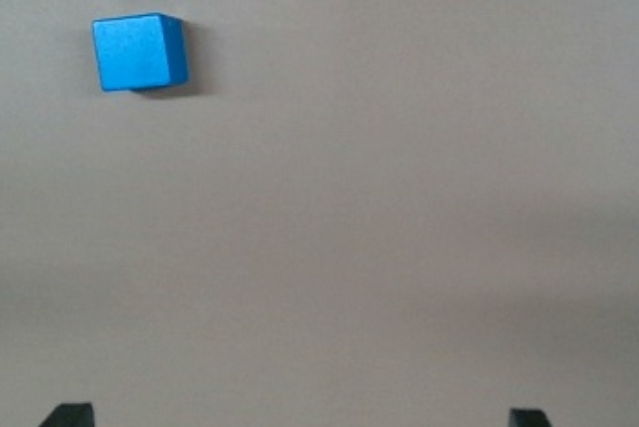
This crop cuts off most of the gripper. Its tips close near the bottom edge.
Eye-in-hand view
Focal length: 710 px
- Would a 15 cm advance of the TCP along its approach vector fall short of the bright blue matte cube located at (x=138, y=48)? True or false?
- true
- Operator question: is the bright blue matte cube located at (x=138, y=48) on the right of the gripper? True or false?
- false
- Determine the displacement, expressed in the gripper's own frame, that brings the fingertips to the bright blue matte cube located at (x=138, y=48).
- left by 13.4 cm, then up by 10.6 cm, then forward by 33.1 cm
